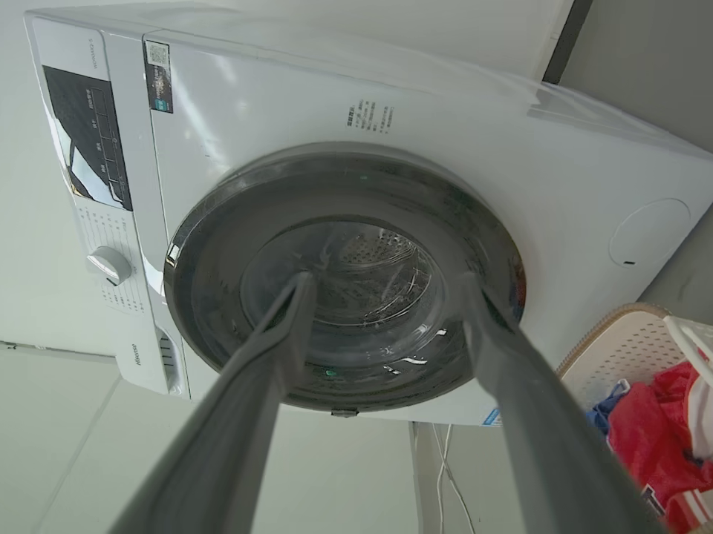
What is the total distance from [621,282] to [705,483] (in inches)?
10.52

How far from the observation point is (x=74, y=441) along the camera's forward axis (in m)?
1.222

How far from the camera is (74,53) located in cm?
36.4

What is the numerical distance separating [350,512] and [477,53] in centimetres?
144.8

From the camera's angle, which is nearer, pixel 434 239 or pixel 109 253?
pixel 434 239

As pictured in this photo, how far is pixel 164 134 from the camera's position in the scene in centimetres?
40.4

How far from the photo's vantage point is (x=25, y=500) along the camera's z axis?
106.6cm

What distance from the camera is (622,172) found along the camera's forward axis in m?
0.418

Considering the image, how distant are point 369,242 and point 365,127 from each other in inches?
7.04

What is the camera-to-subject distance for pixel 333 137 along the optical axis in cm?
39.9

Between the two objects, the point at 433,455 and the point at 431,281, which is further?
the point at 433,455

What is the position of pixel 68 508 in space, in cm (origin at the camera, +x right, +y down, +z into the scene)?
(-83.5, 70.2, 107.7)

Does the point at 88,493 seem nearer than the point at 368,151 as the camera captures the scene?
No

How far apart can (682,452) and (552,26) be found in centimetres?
90.4

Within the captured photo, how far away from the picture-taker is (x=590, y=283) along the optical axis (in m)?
0.521

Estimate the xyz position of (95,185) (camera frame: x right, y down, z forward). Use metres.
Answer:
(-0.316, -0.099, 0.457)

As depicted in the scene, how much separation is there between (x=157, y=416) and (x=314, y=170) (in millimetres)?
1335

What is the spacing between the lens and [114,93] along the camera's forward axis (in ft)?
1.251

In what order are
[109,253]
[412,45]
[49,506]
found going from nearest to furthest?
[109,253] → [412,45] → [49,506]

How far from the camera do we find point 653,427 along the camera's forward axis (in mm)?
429

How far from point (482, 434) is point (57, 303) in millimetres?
1490

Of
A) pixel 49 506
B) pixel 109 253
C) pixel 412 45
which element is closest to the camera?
pixel 109 253

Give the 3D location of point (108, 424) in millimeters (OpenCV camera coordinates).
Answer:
(-848, 539, 1287)
